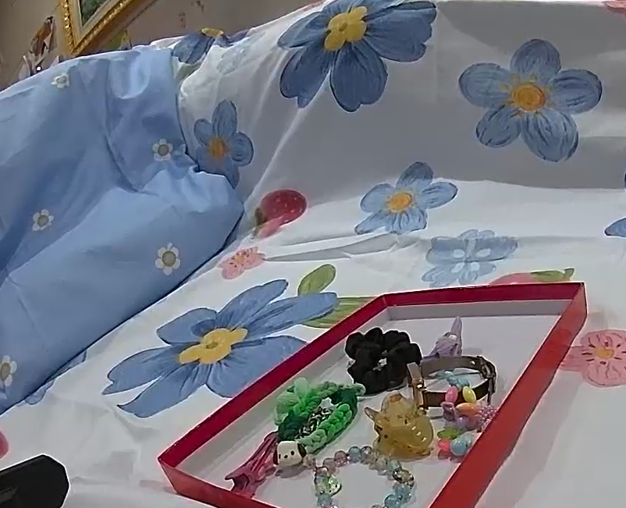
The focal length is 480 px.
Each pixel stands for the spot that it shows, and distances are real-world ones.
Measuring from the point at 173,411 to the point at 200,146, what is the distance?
0.656 metres

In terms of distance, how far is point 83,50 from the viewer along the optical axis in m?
1.524

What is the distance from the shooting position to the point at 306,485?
256mm

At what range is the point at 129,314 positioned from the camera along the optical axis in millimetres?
712

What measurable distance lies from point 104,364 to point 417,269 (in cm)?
42.4

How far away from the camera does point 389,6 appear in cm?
64.9

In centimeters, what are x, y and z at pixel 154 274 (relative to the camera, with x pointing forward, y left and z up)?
(74.8, 25.4, -2.1)

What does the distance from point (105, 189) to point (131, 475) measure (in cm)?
71.2

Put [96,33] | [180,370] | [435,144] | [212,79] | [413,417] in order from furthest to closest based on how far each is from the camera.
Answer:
[96,33]
[212,79]
[435,144]
[180,370]
[413,417]

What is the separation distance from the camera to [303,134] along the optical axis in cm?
77.1

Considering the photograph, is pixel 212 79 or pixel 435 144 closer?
pixel 435 144

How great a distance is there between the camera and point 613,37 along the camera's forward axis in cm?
49.2

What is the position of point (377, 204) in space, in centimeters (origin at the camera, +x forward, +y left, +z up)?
(69.1, -9.0, 7.3)

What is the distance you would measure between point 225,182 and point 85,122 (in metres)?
0.358

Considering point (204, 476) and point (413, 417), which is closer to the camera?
point (413, 417)

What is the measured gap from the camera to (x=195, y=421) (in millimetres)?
373

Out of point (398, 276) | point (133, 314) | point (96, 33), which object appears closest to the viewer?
point (398, 276)

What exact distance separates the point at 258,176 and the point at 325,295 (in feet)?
1.225

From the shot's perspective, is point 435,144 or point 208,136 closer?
point 435,144

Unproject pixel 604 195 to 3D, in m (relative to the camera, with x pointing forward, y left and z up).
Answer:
(0.513, -0.346, 0.090)

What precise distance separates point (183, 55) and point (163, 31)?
14.34 inches

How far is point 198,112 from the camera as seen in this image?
924mm

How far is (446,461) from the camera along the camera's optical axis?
23.0 centimetres
